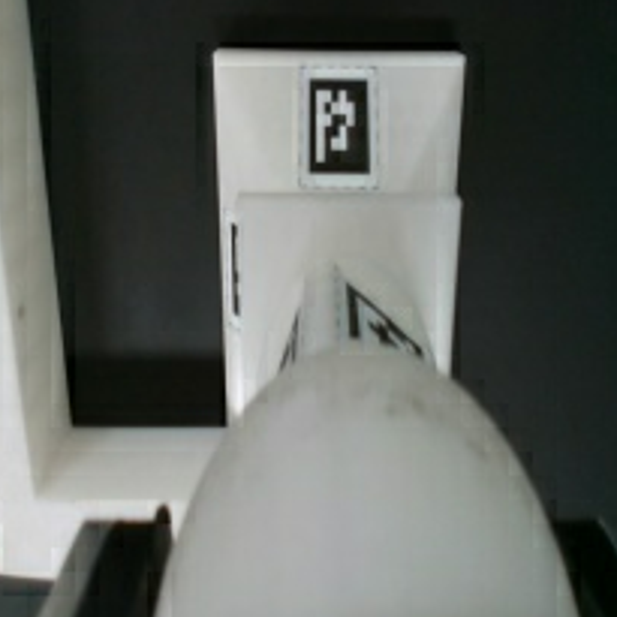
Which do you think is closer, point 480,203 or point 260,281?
point 260,281

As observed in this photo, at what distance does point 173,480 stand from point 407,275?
10.7cm

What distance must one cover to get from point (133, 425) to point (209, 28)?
0.10 metres

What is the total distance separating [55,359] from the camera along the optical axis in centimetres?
18.8

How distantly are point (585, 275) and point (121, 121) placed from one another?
0.594 ft

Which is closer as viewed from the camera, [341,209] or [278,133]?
[341,209]

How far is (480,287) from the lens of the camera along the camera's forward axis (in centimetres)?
18.8

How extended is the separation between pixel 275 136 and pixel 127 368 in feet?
0.28

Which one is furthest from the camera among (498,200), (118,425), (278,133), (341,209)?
(118,425)

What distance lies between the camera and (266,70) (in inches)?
6.30

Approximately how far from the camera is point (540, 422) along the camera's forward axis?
20.0 centimetres

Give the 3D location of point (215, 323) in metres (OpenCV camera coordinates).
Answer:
(-0.037, 0.003, 0.192)

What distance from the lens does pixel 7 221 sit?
0.16 meters

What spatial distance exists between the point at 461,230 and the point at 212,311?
10.0 centimetres

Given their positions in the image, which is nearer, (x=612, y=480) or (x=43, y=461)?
(x=43, y=461)

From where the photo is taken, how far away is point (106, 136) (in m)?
0.18

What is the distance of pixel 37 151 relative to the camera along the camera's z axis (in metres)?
0.17

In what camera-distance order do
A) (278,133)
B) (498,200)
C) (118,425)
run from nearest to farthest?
(278,133) → (498,200) → (118,425)

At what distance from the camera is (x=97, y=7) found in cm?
16.8

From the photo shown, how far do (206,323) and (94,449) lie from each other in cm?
5.2

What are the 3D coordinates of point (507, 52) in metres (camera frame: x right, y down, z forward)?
(0.072, -0.052, 0.170)

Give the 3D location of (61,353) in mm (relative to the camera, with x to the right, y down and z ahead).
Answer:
(-98, 10, 193)

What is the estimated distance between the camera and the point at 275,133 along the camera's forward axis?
16.1 cm
